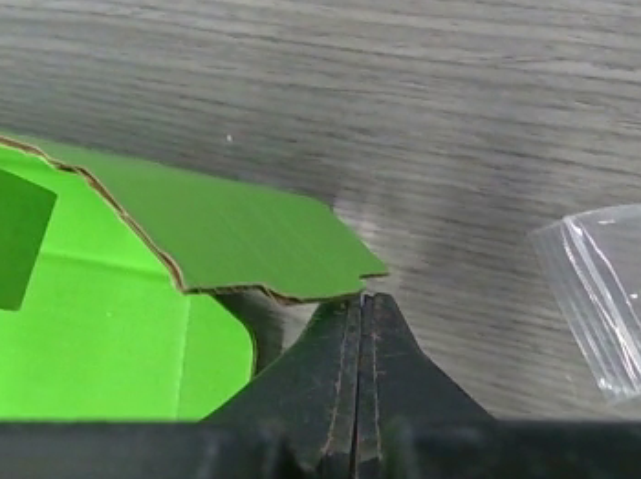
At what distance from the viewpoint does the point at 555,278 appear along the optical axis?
0.15 m

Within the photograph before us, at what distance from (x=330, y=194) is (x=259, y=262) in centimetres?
6.0

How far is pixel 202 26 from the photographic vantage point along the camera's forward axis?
0.588ft

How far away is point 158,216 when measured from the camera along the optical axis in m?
0.10

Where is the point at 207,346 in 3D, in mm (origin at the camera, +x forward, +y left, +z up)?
(174, 27, -25)

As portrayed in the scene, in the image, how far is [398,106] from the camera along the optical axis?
162mm

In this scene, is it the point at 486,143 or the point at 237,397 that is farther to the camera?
the point at 486,143

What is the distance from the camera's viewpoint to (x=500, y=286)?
6.15 inches

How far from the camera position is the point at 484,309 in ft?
0.52

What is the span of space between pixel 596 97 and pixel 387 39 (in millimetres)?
48

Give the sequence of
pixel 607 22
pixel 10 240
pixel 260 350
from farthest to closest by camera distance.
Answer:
pixel 260 350 → pixel 607 22 → pixel 10 240

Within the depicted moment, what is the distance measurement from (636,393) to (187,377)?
103 millimetres

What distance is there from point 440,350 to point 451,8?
0.08 meters

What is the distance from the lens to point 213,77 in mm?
179

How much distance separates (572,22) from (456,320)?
0.07 meters

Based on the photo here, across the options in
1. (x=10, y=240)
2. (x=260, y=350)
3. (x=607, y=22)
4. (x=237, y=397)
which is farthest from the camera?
(x=260, y=350)

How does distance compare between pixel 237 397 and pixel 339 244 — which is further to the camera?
pixel 339 244

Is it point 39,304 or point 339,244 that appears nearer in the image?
point 339,244

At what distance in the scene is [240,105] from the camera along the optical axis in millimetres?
177

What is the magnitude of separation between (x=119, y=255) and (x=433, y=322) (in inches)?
3.21

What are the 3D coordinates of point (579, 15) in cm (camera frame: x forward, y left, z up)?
(14.7, -5.5, 4.7)

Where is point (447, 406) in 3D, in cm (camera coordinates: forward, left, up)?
(8.6, -1.5, -2.0)

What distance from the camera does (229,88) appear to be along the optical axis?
178 mm
